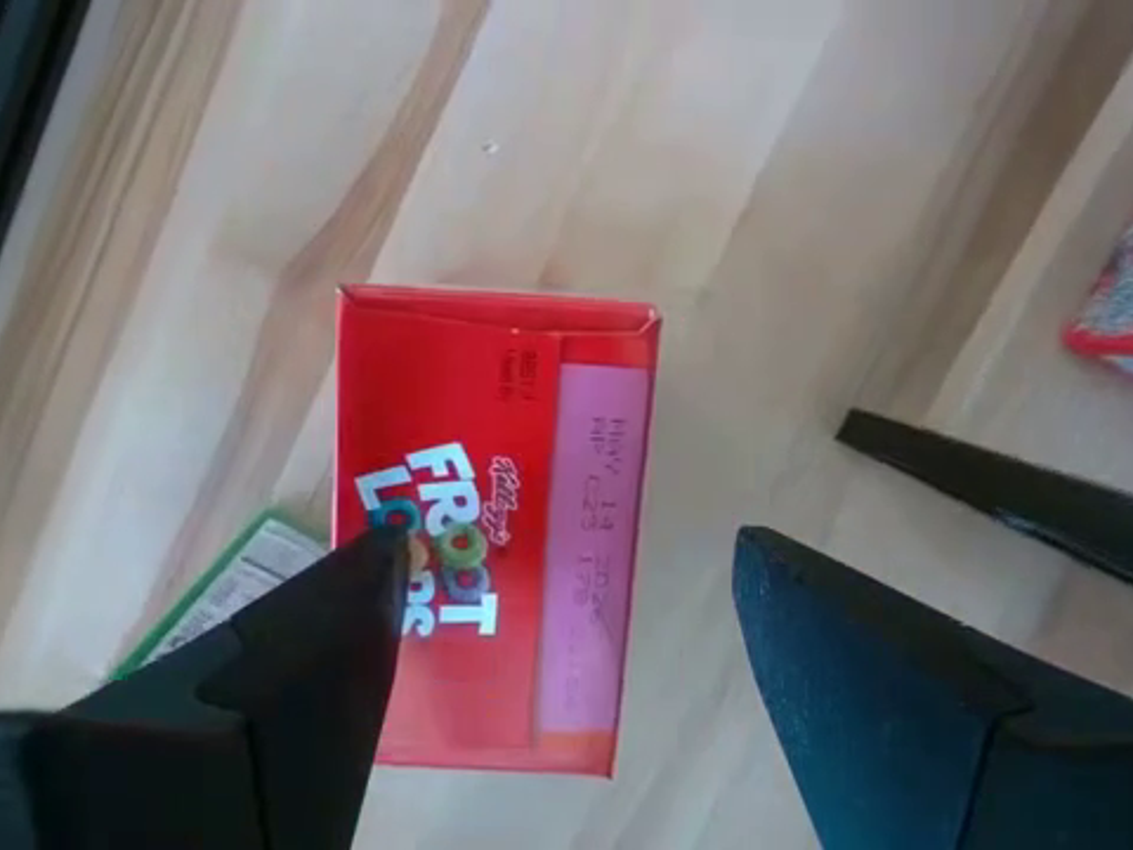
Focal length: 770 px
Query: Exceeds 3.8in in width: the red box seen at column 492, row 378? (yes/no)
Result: no
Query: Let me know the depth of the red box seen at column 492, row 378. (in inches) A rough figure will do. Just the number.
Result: 4
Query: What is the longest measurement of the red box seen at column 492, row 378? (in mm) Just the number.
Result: 70
